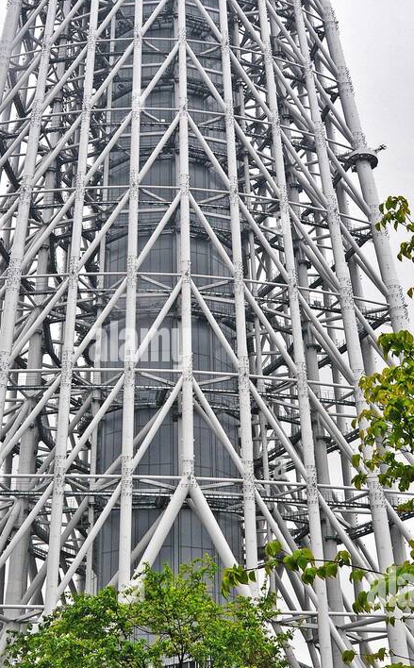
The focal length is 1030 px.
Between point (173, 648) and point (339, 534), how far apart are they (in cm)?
2200

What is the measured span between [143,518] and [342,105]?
25834 mm

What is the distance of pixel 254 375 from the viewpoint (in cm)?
4536

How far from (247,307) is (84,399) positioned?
917 centimetres

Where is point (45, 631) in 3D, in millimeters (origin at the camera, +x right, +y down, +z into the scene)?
(-3966, 7334, 24739)

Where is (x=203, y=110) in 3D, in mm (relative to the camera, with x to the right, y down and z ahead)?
(-227, -11451, 53596)

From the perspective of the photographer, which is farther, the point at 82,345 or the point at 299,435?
the point at 299,435

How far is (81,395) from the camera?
1936 inches

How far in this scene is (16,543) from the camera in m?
41.5

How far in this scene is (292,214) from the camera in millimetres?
49793

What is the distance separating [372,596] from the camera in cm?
682

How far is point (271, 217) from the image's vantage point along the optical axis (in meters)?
55.0

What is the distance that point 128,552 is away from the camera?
3855cm

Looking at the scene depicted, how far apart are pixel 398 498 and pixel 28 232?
76.8 ft

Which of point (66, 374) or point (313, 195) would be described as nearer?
point (66, 374)

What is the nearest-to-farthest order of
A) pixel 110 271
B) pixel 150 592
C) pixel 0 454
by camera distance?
pixel 150 592 < pixel 0 454 < pixel 110 271

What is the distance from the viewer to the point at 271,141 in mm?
54915

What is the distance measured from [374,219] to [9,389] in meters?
21.6

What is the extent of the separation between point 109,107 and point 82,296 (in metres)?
9.49

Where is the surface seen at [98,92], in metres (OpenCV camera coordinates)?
(-5.18, -11.44, 49.26)

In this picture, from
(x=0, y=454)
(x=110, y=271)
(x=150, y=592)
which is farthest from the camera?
(x=110, y=271)

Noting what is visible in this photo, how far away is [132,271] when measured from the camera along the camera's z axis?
145 feet
